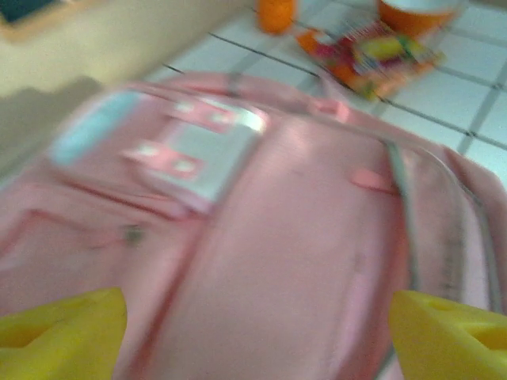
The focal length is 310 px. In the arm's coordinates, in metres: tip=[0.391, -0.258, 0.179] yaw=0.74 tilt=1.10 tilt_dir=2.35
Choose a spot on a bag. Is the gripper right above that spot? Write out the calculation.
Bag: pixel (302, 237)
Where the gripper would land: (267, 356)
Offset right in the picture ≈ 0.024 m
Offset up in the picture ≈ 0.066 m
Picture right, in the arm's axes = (cos(yaw), sin(yaw)) = (cos(0.74), sin(0.74)) = (0.738, 0.674)
Picture up, in the arm's axes = (-sin(yaw), cos(yaw)) = (-0.674, 0.738)
Move = offset right × picture right + offset up × picture up = 0.024 × (0.738, 0.674) + 0.066 × (-0.674, 0.738) = (-0.027, 0.065) m
Target = tip + move = (0.391, -0.258) + (-0.027, 0.065) = (0.364, -0.193) m
Length of the move = √((-0.027)² + 0.065²) = 0.070 m
Lined up (within 0.02 m)? 0.070 ≥ 0.02, so no
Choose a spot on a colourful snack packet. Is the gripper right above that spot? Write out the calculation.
Colourful snack packet: pixel (369, 51)
Where the gripper would land: (267, 356)
Offset right in the picture ≈ 0.138 m
Offset up in the picture ≈ 0.352 m
Picture right, in the arm's axes = (cos(yaw), sin(yaw)) = (cos(0.74), sin(0.74)) = (0.738, 0.674)
Picture up, in the arm's axes = (-sin(yaw), cos(yaw)) = (-0.674, 0.738)
Move = offset right × picture right + offset up × picture up = 0.138 × (0.738, 0.674) + 0.352 × (-0.674, 0.738) = (-0.135, 0.353) m
Target = tip + move = (0.391, -0.258) + (-0.135, 0.353) = (0.256, 0.095) m
Length of the move = √((-0.135)² + 0.353²) = 0.378 m
Lined up (within 0.02 m)? 0.378 ≥ 0.02, so no
